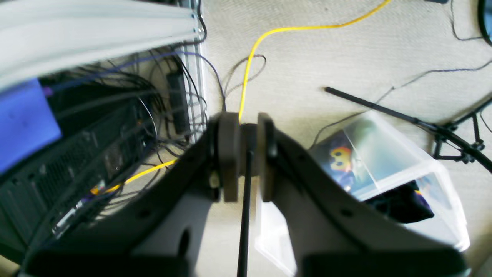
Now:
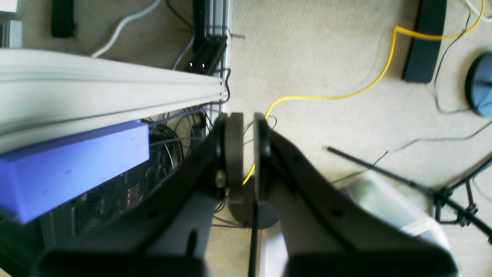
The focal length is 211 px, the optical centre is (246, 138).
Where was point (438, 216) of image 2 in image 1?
[438, 150]
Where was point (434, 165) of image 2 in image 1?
[442, 100]
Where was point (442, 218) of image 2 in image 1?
[442, 153]
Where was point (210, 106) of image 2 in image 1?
[185, 48]
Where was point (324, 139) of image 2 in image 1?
[321, 79]
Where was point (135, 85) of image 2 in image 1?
[14, 16]
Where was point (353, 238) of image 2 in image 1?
on the gripper
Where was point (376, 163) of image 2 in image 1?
[378, 101]
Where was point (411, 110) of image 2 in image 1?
[425, 36]
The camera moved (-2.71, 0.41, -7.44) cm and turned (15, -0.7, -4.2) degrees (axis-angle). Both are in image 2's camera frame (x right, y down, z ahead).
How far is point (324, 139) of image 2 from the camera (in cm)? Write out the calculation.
In image 1: (321, 79)
Lens distortion: small
Corrected for the turn = (321, 79) rotated by (-15, 0.7, 4.2) degrees = (323, 141)
Shift in y = 141 - 139 = 2 px, too small to triangulate
Estimated depth ≈ 73.6 cm
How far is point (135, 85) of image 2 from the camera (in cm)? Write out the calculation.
In image 1: (14, 16)
Lens distortion: too large to triangulate
Estimated depth ≈ 23.3 cm
